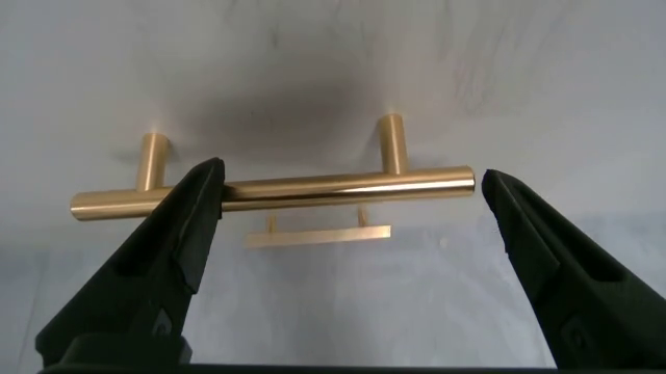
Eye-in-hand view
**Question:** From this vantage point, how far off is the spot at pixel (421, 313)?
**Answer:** around 48.6 cm

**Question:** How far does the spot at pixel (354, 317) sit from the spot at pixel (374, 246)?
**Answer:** around 10.6 cm

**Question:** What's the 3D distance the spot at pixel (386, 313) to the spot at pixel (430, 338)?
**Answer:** around 6.8 cm

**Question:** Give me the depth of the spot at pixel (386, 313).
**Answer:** around 48.8 cm

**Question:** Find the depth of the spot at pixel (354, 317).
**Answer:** around 48.9 cm

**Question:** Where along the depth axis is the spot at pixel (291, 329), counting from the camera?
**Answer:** around 48.9 cm

